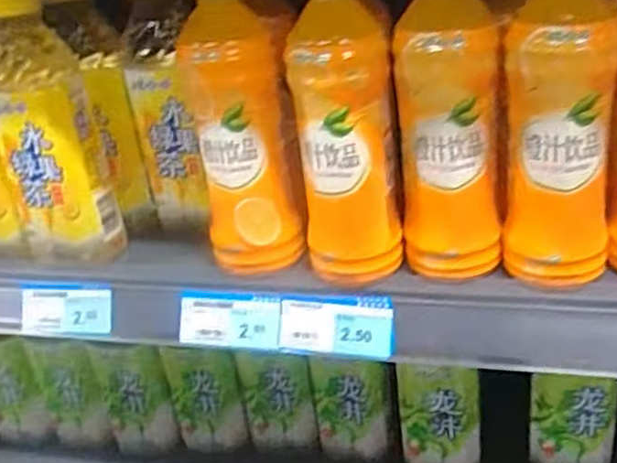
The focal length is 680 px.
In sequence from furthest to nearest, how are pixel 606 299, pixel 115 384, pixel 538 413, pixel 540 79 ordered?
pixel 115 384
pixel 538 413
pixel 606 299
pixel 540 79

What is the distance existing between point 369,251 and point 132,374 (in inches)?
12.19

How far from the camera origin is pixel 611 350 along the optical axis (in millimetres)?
405

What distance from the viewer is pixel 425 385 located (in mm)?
558

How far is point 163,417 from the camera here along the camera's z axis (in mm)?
680

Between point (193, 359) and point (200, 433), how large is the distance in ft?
0.322

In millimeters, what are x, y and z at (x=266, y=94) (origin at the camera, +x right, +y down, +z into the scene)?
(-26, -89, 443)

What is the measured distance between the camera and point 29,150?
0.498 meters

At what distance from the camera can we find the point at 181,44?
0.435 m

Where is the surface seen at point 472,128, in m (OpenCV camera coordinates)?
(0.100, -0.063, 0.407)

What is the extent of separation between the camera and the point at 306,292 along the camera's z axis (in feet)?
1.543

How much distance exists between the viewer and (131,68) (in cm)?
51.5

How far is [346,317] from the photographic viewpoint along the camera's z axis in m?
0.455

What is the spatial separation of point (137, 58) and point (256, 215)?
154mm

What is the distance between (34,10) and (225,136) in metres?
0.166

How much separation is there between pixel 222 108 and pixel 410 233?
147 mm

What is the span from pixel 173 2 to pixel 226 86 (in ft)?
0.338

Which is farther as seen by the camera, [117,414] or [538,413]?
[117,414]

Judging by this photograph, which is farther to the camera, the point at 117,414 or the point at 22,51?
the point at 117,414

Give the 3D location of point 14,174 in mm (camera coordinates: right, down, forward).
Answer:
(-216, -43, 517)

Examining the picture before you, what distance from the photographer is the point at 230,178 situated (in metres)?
0.459

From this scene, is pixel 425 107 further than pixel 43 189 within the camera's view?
No

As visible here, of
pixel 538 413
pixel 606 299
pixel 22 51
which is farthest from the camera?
pixel 538 413
